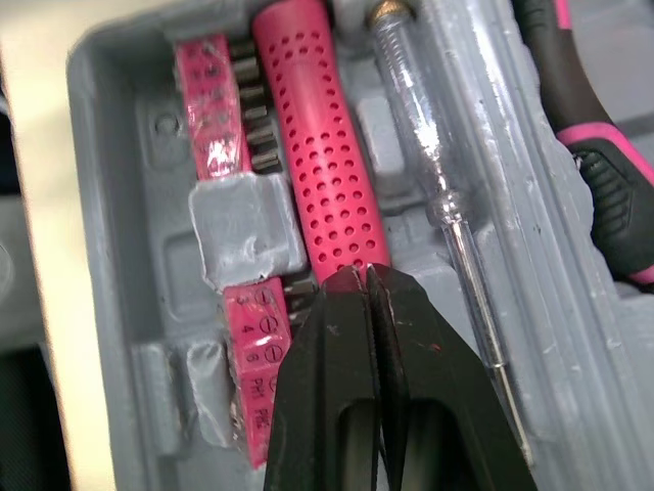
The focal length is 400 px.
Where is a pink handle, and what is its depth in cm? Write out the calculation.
Position in the image: (322, 153)
Endpoints: (284, 149), (354, 132)
Span in the image = √((354 − 284)² + (149 − 132)²) = 72 px
True span ≈ 2.1 cm
Distance = focal length × true span / span in the image = 400 × 2.1 / 72 = 11.7 cm
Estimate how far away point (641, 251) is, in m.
0.098
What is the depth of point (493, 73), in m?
0.110
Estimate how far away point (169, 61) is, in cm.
13.1
